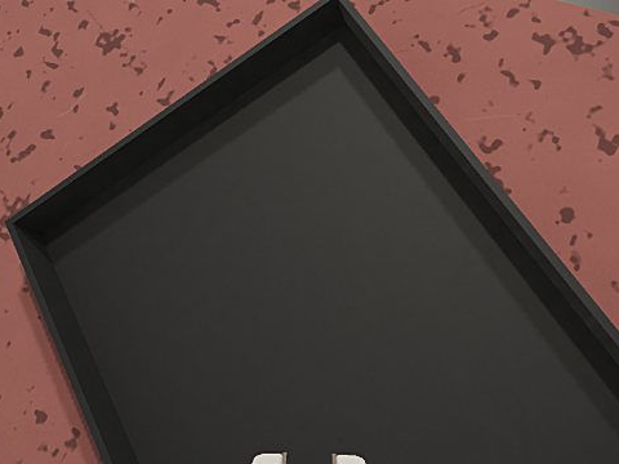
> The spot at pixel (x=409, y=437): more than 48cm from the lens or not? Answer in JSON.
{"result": false}
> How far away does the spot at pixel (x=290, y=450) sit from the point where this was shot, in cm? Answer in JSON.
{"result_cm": 21.2}
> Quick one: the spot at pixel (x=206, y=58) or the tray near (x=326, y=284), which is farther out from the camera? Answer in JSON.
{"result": "spot at pixel (x=206, y=58)"}
